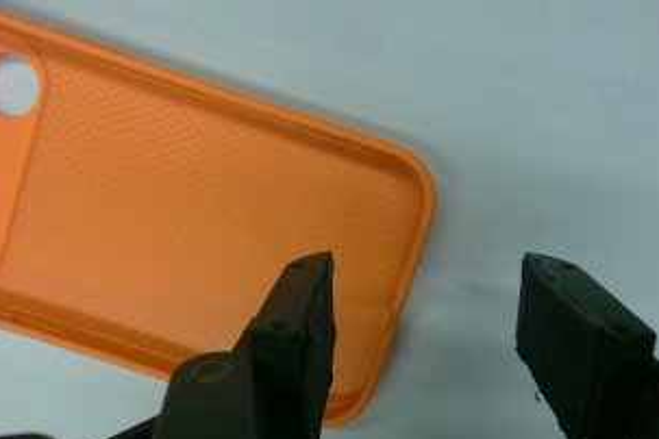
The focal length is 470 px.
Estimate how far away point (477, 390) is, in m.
0.131
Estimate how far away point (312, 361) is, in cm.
7.4
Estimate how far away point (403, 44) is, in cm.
12.5
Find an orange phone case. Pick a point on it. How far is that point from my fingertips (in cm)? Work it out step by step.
Where the fingertips would meet: pixel (423, 296), depth ~ 11.2 cm
Orange phone case: pixel (144, 194), depth ~ 12.7 cm
Ahead = object depth - fingertip depth = 12.7 - 11.2 = 1.5 cm
Right of the fingertips ~ -7.4 cm
Down from the fingertips ~ -2.6 cm
Total distance = sqrt(ahead**2 + right**2 + down**2) = sqrt(1.5**2 + (-7.4)**2 + (-2.6)**2) = 8.0 cm
